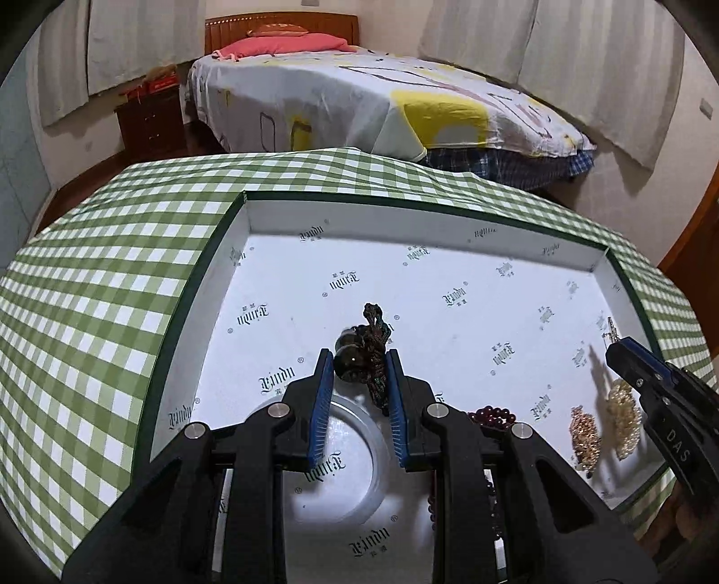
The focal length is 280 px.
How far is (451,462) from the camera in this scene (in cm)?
5.4

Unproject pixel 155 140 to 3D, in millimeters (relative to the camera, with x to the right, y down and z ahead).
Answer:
(-1325, -970, 1234)

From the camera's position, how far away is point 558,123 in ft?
2.64

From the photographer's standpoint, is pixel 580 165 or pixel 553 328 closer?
pixel 553 328

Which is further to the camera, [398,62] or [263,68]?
[398,62]

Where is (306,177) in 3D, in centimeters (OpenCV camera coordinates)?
(-4.9, -10.5, 24.0)

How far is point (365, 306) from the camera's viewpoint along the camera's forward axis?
0.15 m

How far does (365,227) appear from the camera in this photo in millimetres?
185

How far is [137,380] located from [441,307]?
0.605 feet

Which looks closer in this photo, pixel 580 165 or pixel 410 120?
pixel 410 120

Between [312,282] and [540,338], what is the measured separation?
153 mm

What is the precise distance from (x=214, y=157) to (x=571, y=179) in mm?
1646

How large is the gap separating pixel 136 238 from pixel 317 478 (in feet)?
0.74

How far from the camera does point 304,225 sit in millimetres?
185

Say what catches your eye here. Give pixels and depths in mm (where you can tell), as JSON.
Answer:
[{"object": "clear round plastic lid", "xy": [360, 454]}, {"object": "smoky round bead", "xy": [366, 360], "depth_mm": 115}]

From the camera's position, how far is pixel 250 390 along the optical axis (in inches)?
4.71

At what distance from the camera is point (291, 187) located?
0.22 m

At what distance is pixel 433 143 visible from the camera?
35.4 cm
